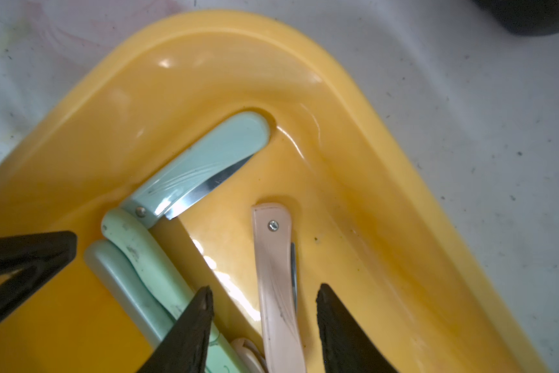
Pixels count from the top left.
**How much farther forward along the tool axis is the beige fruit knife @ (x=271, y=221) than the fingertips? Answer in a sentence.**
The beige fruit knife is 0.032m ahead.

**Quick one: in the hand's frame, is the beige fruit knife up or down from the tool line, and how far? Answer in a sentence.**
That's 0.015m up, gripper frame.

